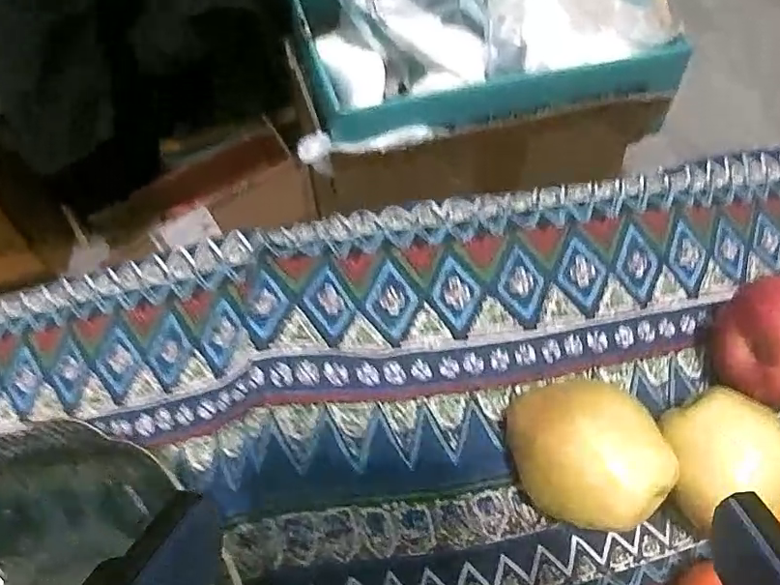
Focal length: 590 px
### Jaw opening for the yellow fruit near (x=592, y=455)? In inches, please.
Around 2.5in

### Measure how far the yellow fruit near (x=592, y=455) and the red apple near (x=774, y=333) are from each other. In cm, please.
Around 11.7cm

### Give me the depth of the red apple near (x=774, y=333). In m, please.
Around 0.267m

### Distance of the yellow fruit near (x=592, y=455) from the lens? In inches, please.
Around 9.3in

